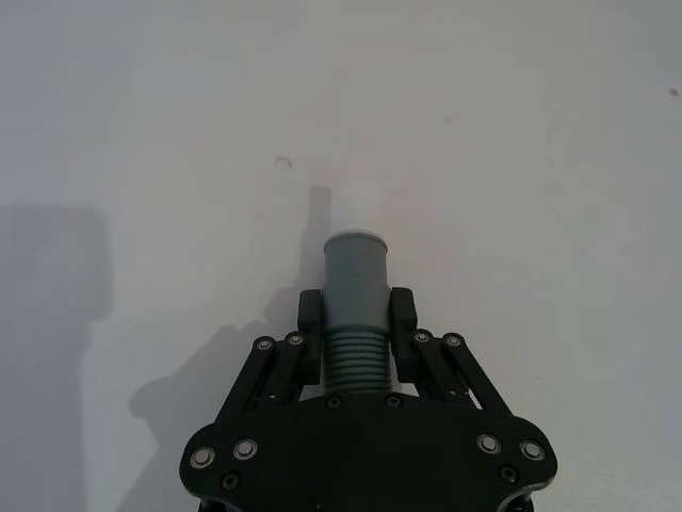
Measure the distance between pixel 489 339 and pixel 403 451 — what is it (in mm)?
89

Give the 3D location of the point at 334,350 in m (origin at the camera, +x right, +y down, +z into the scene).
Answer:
(-0.002, 0.033, 0.151)

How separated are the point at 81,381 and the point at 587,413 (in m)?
0.199

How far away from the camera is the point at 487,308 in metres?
0.182

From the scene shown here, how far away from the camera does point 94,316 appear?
153mm

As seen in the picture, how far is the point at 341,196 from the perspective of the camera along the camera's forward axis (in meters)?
0.190

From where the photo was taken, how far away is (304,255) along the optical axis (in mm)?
180

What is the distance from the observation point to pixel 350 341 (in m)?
0.151

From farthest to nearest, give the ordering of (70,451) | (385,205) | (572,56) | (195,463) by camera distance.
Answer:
(572,56) > (385,205) > (70,451) > (195,463)

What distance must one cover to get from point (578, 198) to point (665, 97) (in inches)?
4.73

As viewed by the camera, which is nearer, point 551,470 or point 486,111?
point 551,470

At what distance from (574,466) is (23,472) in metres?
0.199

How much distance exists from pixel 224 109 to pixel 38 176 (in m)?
0.081

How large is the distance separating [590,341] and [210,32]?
0.231 metres

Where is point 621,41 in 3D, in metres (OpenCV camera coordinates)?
(0.188, -0.144, 0.276)

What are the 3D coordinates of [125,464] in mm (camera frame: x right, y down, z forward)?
(-74, 71, 143)

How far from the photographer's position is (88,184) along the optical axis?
17.0cm

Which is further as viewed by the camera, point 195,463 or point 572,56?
point 572,56

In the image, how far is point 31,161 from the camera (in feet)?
0.553

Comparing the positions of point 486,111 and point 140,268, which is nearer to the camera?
point 140,268

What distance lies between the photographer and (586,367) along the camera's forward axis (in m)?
0.182

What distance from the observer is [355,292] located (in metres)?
0.159

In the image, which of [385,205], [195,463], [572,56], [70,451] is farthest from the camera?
[572,56]
